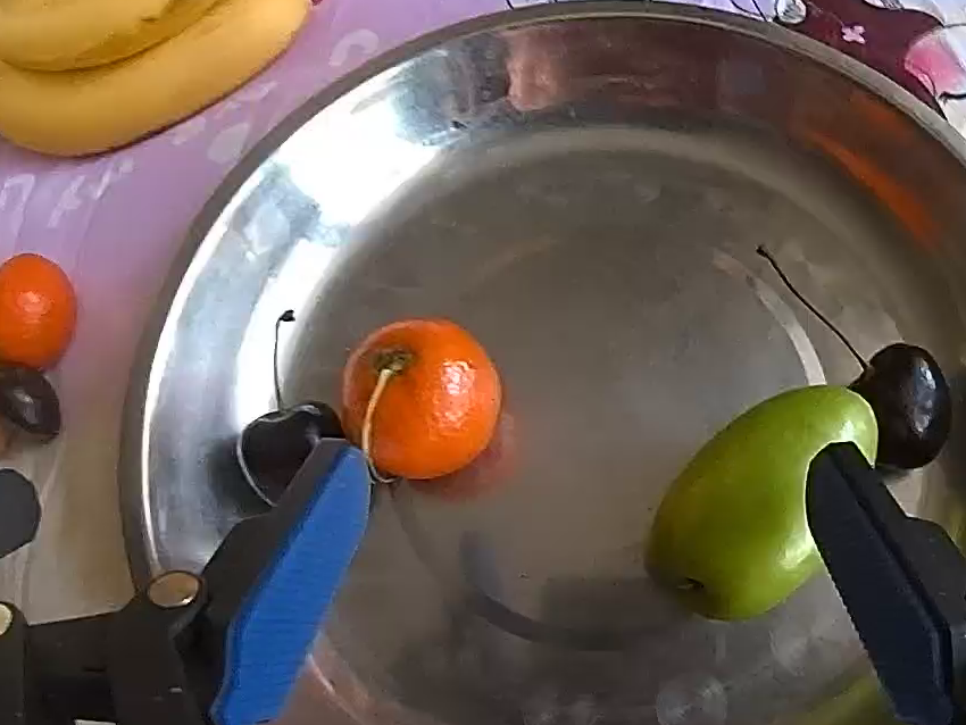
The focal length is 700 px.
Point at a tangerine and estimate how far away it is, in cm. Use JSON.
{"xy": [424, 397], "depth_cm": 14.6}
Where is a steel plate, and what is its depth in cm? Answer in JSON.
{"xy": [569, 27], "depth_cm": 20.2}
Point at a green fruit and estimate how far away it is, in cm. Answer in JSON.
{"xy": [740, 505], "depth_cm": 13.0}
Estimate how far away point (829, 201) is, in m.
0.197
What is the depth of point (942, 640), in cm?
6.1
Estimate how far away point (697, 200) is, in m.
0.205
